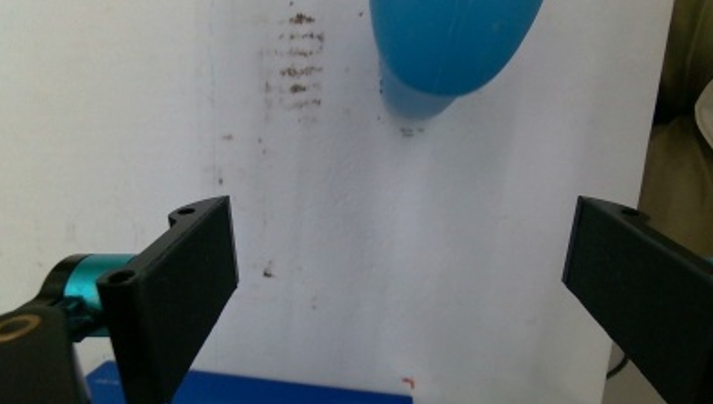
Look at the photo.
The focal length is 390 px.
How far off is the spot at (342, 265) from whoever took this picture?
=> approx. 284 mm
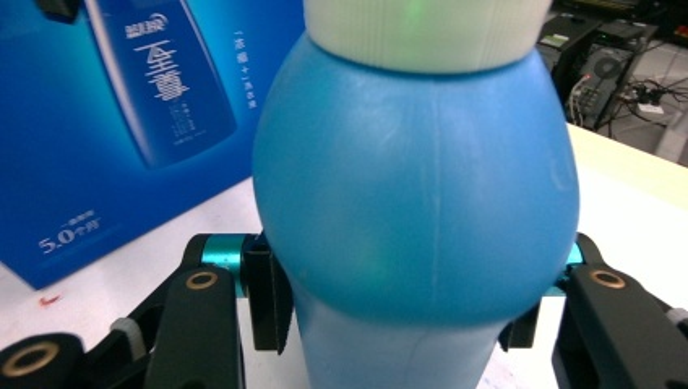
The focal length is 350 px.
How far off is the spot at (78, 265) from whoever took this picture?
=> approx. 225 mm
